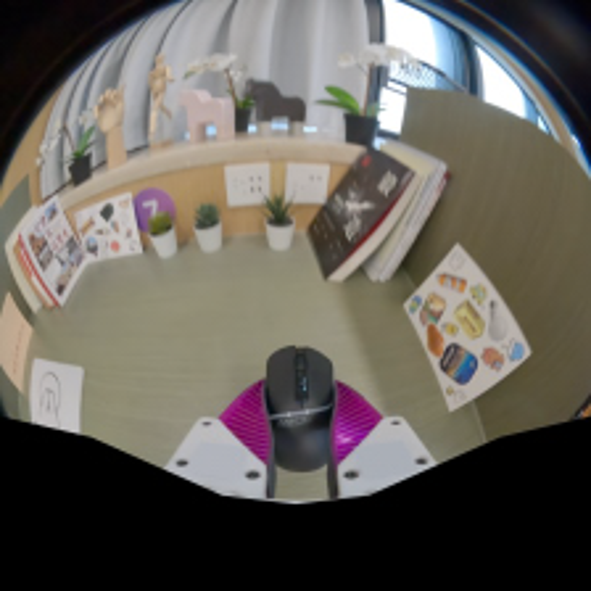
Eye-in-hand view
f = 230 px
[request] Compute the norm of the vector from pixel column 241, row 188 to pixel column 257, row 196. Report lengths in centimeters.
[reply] Estimated: 3.7 cm.
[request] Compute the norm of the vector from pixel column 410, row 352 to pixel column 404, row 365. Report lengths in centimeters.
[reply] Estimated: 2.6 cm.
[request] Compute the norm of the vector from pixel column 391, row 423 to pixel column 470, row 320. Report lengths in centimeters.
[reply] Estimated: 25.2 cm.
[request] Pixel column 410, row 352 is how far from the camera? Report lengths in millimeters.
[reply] I'd estimate 311 mm.
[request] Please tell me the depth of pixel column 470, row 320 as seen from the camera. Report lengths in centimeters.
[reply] 24.8 cm from the camera.
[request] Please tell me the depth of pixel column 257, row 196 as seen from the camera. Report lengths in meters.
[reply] About 0.430 m.
